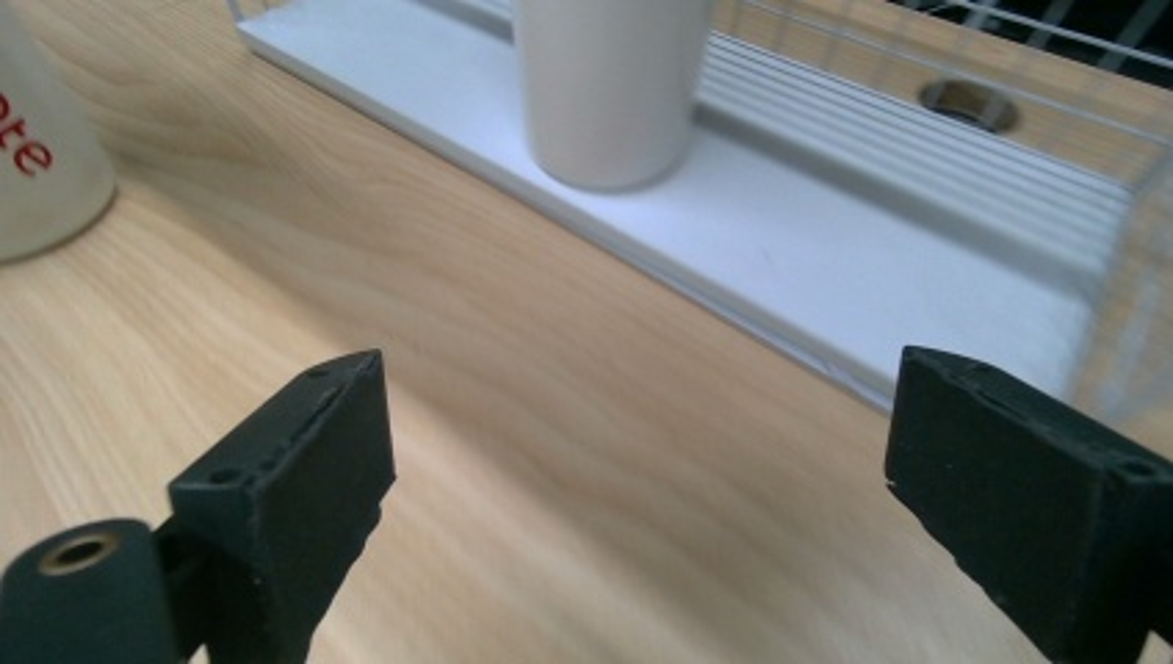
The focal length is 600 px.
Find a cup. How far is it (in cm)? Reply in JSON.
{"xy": [612, 51], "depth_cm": 20.3}
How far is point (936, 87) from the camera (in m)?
0.308
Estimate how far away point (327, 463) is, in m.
0.071
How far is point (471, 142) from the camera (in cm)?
25.4
